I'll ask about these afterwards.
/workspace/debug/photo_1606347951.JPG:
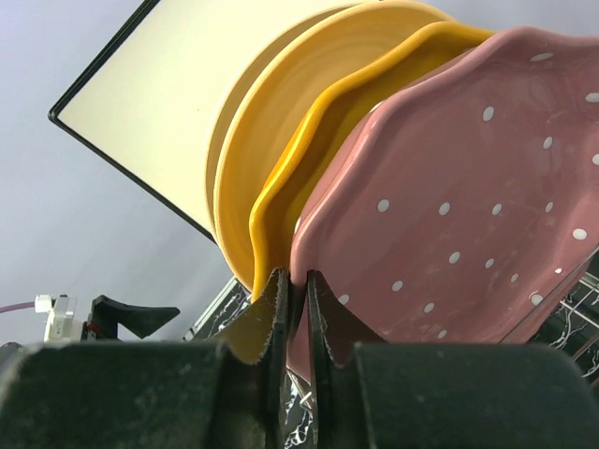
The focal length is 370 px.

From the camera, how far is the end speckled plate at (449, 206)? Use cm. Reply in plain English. 15.9 cm.
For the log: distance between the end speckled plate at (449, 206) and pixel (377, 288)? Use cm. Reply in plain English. Looks like 4.8 cm.
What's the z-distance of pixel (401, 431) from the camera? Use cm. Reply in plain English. 3.1 cm.
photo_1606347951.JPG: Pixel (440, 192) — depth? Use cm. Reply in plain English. 15.4 cm or so.
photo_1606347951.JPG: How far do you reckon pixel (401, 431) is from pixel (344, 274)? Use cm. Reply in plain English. It's about 11.8 cm.
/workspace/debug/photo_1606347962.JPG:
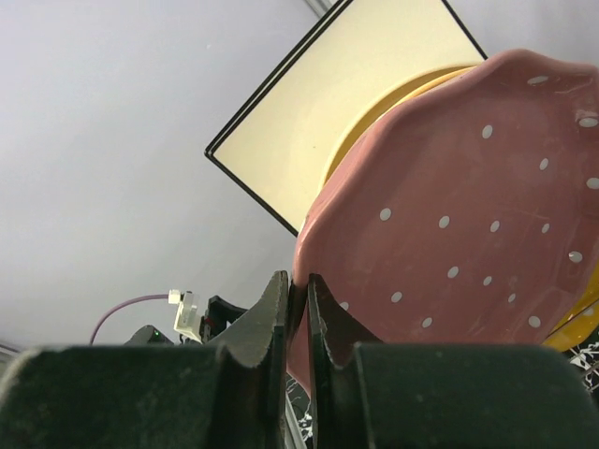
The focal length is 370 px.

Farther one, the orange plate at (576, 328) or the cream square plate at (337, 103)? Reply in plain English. The cream square plate, it's more distant.
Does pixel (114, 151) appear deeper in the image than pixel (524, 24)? yes
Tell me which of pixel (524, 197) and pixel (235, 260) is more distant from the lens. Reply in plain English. Pixel (235, 260) is the more distant one.
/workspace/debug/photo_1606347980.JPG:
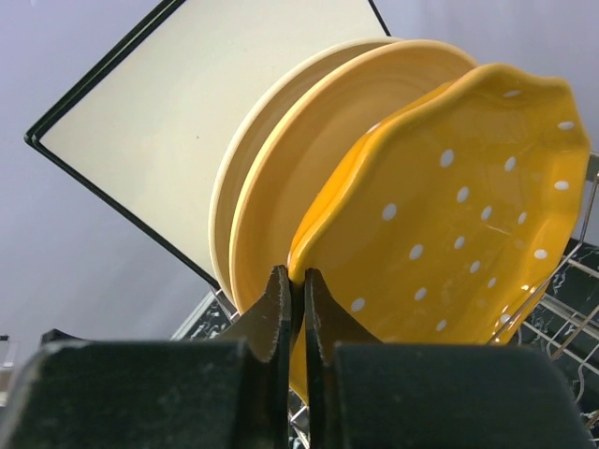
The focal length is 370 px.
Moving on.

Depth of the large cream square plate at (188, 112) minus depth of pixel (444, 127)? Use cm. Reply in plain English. The large cream square plate at (188, 112) is farther by 7.3 cm.
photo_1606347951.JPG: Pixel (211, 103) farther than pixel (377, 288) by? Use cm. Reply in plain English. Looks like 9.4 cm.
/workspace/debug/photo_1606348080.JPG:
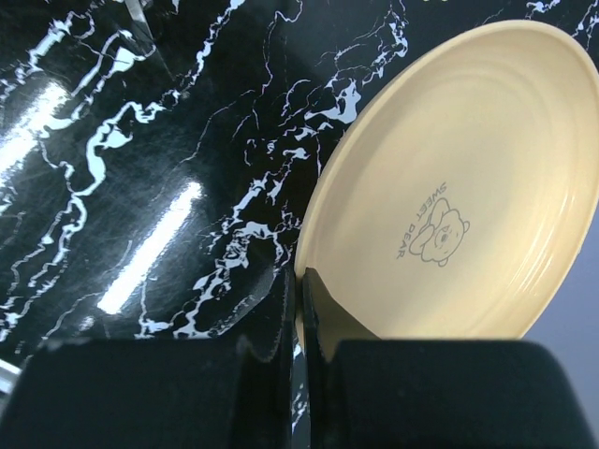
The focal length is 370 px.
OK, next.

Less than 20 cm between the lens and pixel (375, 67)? no
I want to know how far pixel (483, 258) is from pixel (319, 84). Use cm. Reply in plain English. About 20.7 cm, straight-line.
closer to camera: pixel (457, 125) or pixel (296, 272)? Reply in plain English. Pixel (296, 272) is in front.
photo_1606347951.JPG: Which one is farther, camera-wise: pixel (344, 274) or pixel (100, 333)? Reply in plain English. Pixel (100, 333).
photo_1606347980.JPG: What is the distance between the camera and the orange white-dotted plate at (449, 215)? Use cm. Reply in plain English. 17.7 cm from the camera.
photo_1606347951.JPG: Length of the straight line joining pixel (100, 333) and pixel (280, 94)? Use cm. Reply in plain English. 50.0 cm or so.
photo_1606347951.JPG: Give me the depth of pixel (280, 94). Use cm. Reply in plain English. Roughly 17.6 cm from the viewpoint.
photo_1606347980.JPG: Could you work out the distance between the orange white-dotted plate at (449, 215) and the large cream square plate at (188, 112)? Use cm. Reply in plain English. 16.1 cm
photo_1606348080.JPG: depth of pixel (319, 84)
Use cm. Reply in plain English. 32.7 cm.
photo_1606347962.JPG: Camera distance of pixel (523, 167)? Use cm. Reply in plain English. It's 18.0 cm away.
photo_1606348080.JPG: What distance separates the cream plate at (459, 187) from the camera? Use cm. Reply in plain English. The camera is 18.3 cm from the cream plate at (459, 187).
